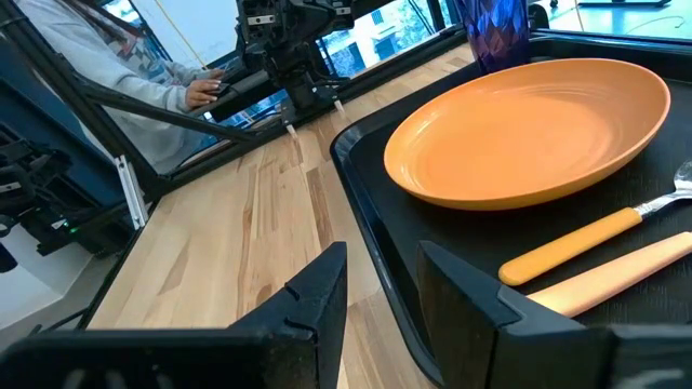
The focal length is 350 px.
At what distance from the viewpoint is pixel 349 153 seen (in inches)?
20.08

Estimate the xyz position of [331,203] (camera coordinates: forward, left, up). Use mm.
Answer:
(425, 25, -10)

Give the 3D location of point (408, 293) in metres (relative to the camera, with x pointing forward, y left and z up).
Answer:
(0.264, -0.042, -0.074)

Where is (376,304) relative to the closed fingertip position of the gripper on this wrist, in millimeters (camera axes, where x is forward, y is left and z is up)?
(166, -9, -67)

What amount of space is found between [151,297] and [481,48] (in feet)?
1.723

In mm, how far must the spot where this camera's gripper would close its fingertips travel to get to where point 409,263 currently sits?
191

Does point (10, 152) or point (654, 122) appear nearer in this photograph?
point (654, 122)

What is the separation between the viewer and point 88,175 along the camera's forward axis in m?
2.523

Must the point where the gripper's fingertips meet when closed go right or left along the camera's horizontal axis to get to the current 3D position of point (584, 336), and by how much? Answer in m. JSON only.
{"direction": "right", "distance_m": 0.017}

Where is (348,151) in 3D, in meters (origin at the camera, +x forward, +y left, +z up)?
(0.514, 0.005, 0.064)

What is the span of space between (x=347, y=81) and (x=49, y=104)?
272.7 cm

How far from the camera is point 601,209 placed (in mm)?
255

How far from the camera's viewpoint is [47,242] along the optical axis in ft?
2.415

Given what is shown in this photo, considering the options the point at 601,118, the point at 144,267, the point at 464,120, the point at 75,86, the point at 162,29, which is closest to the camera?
the point at 601,118

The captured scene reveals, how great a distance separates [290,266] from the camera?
1.186 feet

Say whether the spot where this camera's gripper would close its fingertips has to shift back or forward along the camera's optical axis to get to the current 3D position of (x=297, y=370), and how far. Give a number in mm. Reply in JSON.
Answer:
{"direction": "back", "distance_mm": 64}

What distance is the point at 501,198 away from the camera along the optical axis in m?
0.255

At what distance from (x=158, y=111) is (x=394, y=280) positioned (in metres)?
0.596

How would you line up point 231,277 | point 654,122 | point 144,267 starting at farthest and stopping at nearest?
point 144,267 → point 231,277 → point 654,122

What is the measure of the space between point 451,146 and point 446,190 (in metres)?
0.086

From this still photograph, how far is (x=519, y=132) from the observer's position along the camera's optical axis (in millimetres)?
365

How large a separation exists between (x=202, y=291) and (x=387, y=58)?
635 mm

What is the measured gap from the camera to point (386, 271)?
0.275m

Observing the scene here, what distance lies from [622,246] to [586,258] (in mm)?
23

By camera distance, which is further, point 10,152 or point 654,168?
point 10,152

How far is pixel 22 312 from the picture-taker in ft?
8.338

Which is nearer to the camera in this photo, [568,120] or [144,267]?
[568,120]
